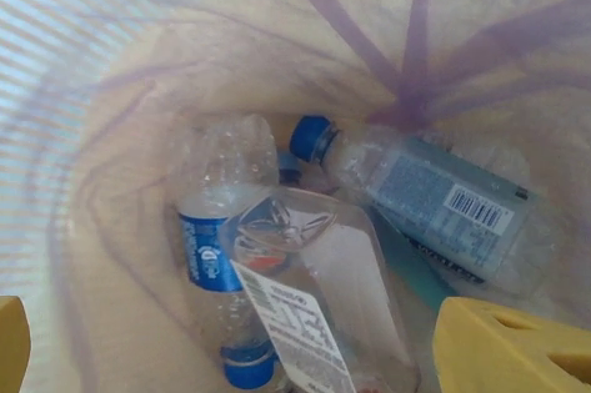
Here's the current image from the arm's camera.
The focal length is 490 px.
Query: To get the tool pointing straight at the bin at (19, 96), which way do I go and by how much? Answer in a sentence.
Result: You'd go 0.077 metres to the left and 0.008 metres up.
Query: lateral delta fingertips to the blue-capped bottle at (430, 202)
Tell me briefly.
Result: Approximately 0.113 metres to the right.
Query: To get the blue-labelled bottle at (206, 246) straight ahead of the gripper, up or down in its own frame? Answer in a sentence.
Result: In the gripper frame, the vertical direction toward the blue-labelled bottle at (206, 246) is down.
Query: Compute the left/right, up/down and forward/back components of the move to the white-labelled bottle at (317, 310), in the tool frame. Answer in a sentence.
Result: The fingertips will meet the white-labelled bottle at (317, 310) after a gripper-frame move of 0.037 metres to the right, 0.084 metres down and 0.086 metres forward.
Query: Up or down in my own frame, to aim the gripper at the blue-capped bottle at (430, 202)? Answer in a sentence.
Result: To aim directly at the blue-capped bottle at (430, 202), the end effector must shift, in its own frame, down.
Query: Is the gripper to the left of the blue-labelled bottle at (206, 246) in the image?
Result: Nope.
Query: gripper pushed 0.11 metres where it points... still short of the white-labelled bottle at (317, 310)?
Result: Nope.
